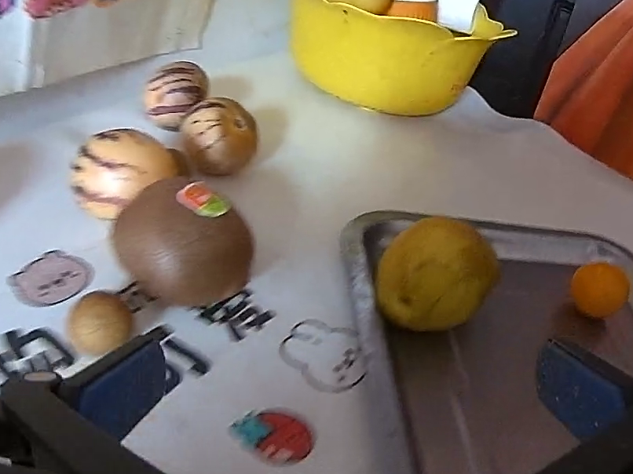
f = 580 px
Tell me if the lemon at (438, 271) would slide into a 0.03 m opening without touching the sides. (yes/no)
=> No.
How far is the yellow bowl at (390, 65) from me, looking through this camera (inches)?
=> About 17.8 in.
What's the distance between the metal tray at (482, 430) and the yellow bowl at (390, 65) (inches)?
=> They're about 11.9 in apart.
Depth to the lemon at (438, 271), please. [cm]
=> 25.3 cm from the camera.
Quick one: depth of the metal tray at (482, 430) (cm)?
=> Around 23.1 cm.
